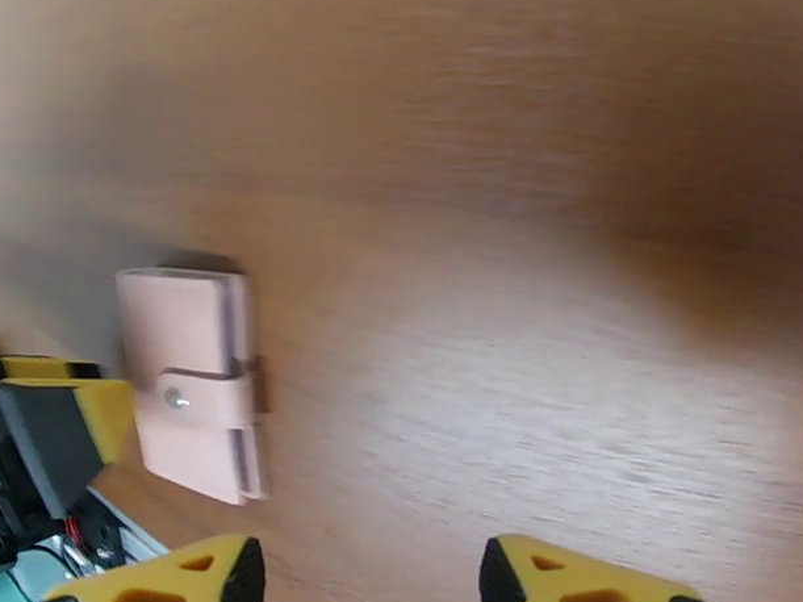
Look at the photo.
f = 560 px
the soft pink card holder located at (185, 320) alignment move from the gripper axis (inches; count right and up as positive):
-3.5, -1.5
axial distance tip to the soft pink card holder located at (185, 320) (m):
0.134
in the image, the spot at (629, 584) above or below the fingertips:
below
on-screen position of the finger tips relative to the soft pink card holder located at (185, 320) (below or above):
below
